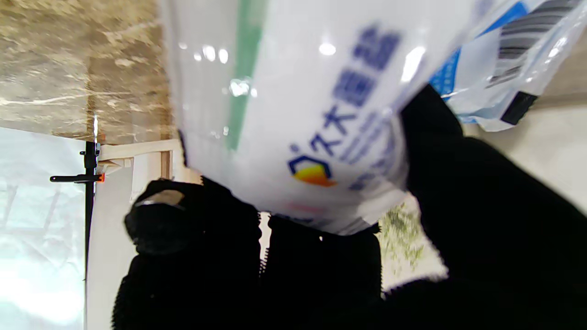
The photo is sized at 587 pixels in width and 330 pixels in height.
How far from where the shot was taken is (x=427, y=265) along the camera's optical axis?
467 millimetres

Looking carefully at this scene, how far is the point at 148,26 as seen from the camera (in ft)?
0.514

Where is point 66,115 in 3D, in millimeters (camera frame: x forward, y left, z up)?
(309, 272, 61)

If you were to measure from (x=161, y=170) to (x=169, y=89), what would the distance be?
411 mm

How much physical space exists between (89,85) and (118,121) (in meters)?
0.129

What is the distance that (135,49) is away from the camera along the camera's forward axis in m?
0.181

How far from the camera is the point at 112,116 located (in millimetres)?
327

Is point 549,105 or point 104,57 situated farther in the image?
point 549,105

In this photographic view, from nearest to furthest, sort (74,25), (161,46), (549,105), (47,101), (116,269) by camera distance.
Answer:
(74,25)
(161,46)
(47,101)
(549,105)
(116,269)

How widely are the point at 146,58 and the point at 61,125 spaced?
26.3cm

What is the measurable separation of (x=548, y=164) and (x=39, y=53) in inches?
27.01

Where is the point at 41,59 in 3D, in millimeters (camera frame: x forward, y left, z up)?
(185, 184, 78)

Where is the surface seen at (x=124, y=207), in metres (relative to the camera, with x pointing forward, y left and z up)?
(0.644, 0.414, -0.112)

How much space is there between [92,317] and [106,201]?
0.314m

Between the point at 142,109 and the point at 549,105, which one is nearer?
the point at 142,109

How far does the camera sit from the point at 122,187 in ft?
2.118

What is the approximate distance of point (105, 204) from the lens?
0.659m

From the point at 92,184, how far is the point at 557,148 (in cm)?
103.0

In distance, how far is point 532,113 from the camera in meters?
0.433

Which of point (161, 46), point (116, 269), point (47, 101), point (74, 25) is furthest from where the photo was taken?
point (116, 269)

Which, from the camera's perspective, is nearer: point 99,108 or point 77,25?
point 77,25

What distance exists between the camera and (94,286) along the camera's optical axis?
0.659 meters

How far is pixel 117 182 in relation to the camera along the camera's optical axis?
0.651 m
